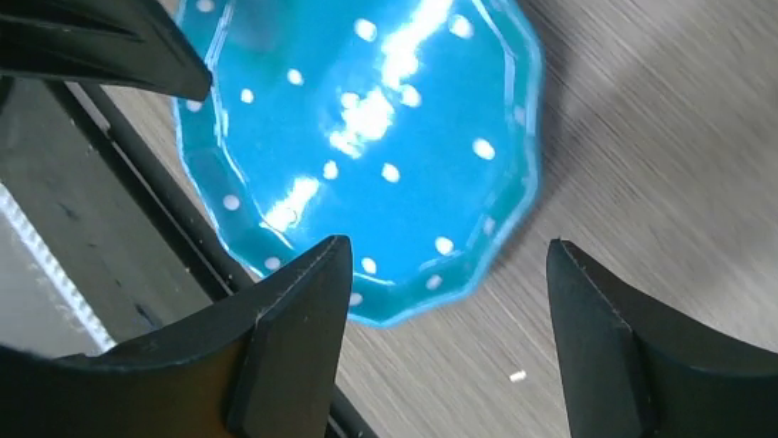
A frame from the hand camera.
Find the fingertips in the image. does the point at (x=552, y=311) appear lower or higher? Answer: Lower.
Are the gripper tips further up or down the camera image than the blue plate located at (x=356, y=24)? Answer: Down.
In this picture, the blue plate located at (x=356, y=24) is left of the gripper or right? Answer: Left.
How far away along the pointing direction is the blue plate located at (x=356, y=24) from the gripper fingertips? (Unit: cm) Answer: About 12.5 centimetres.
